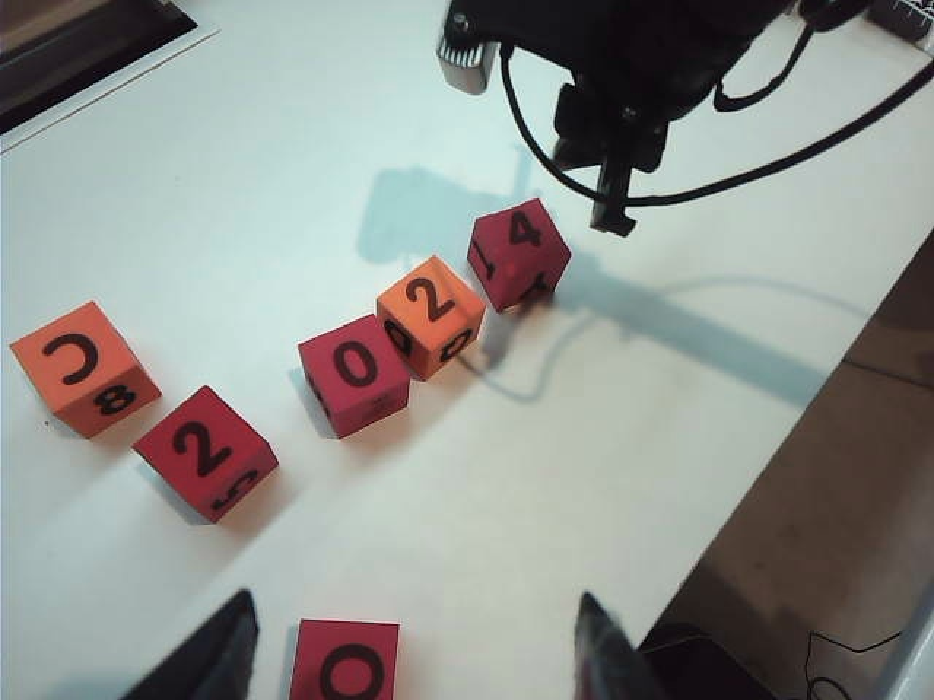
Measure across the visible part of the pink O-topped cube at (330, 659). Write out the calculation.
Actual span: about 5.1 cm
Opposite edges: (294, 658), (396, 663)
Span in pixels = sqrt((396 - 294)^2 + (663 - 658)^2) = 102 px
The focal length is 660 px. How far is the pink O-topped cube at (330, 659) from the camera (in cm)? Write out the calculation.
Depth = focal length * actual span / span in pixels = 660 * 5.1 / 102 = 33.0 cm
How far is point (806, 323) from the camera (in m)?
0.519
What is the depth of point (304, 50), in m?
0.560
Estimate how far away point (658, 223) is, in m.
0.539
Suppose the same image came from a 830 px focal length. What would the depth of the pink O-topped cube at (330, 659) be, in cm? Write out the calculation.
Depth = focal length * actual span / span in pixels = 830 * 5.1 / 102 = 41.5 cm
